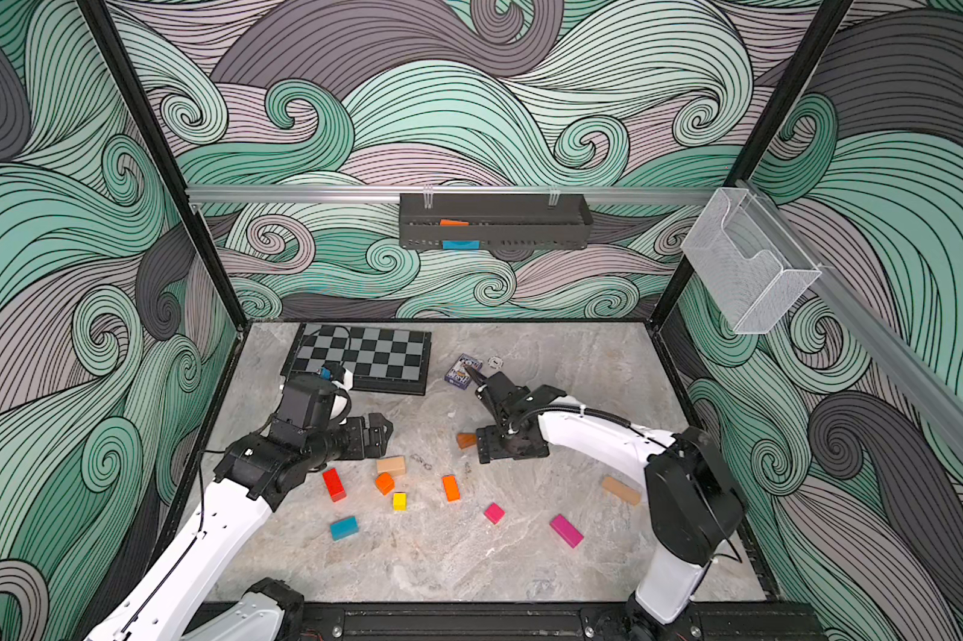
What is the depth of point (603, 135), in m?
0.894
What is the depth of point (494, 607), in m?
0.779
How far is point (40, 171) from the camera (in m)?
0.638
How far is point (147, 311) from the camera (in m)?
0.875
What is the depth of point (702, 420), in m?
1.076
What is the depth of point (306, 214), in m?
1.032
